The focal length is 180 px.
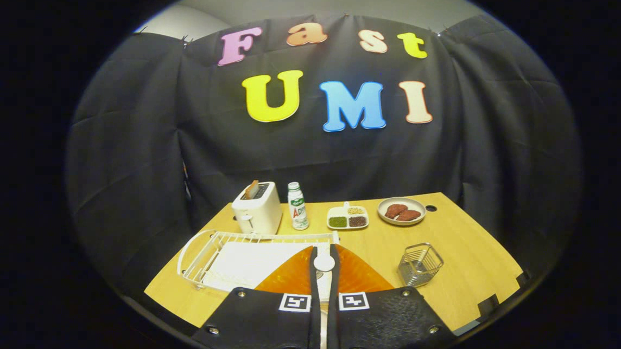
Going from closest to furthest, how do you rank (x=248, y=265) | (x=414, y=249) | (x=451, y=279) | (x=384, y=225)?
(x=451, y=279), (x=414, y=249), (x=248, y=265), (x=384, y=225)

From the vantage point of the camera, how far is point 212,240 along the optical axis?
0.47 meters

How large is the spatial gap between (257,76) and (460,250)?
1226mm

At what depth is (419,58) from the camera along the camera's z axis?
749 millimetres

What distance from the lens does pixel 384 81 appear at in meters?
0.81

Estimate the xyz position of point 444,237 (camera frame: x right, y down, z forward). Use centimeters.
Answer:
(41.3, 22.7, 40.5)

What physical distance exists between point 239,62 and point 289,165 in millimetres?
782

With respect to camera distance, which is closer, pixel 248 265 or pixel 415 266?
pixel 415 266

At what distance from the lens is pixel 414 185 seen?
909mm

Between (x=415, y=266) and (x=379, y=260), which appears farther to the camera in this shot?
(x=379, y=260)

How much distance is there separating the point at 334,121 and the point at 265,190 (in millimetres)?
539

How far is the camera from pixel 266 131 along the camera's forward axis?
0.88 m

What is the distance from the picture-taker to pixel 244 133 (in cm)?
87.7

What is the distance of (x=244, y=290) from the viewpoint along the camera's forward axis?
63mm

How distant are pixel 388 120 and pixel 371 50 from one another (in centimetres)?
53.9

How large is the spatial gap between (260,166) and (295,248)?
22.31 inches

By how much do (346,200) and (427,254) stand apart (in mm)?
651

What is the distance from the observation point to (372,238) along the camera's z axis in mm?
496

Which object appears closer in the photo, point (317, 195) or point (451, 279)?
point (451, 279)

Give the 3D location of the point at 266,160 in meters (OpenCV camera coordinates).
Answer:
(-0.230, -0.083, 0.911)

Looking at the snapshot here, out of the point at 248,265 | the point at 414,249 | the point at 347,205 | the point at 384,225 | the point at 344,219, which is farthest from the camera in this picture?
the point at 347,205

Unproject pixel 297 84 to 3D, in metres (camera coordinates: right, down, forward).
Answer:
(-0.080, -0.545, 0.826)

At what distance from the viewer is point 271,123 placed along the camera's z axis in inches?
34.28
